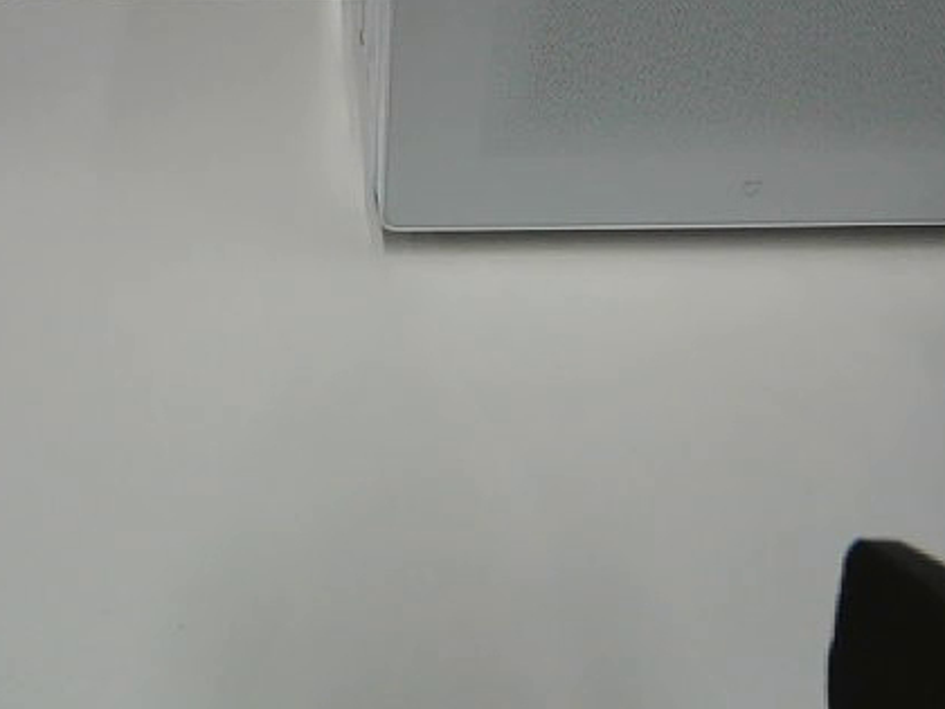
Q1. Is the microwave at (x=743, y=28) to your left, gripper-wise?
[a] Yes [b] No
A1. b

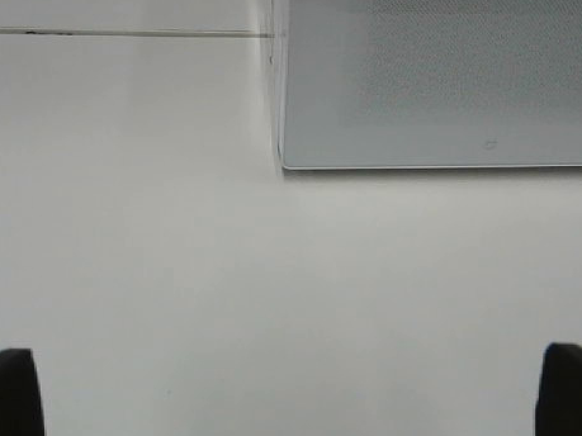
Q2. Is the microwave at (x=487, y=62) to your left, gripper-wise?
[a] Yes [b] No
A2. b

